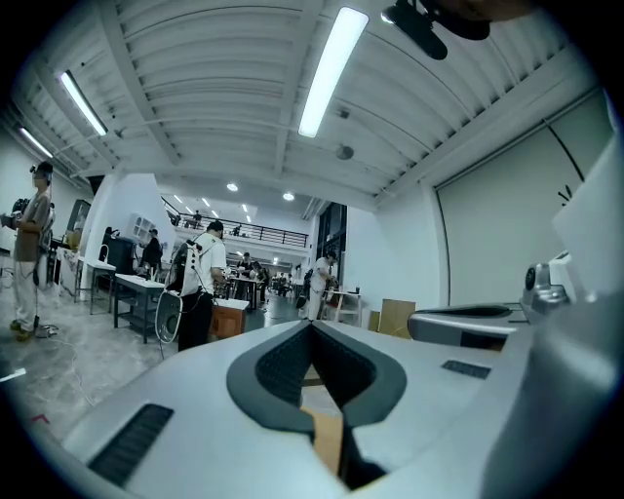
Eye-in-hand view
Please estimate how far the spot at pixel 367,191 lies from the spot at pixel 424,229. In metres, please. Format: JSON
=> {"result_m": 1.34}
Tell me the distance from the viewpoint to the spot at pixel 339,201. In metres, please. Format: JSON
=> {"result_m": 2.59}
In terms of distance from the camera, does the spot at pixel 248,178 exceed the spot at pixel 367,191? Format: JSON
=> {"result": false}
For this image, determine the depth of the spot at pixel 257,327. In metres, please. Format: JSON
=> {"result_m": 2.19}
